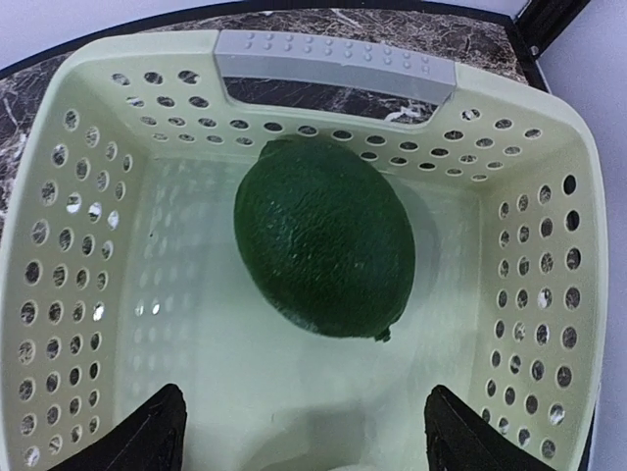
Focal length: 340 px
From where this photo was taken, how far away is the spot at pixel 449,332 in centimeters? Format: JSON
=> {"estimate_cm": 15.9}
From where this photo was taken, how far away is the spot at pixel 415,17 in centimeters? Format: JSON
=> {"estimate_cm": 19.9}
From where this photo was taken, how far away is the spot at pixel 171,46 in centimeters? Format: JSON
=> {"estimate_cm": 9.5}
